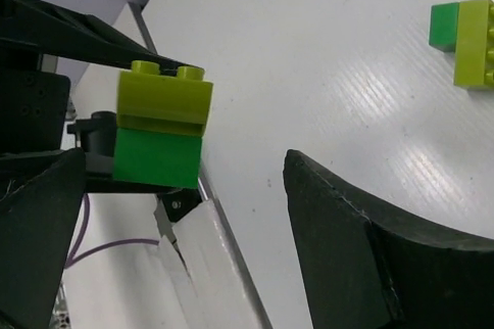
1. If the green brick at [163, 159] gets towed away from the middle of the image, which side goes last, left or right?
right
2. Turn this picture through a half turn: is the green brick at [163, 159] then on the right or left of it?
right
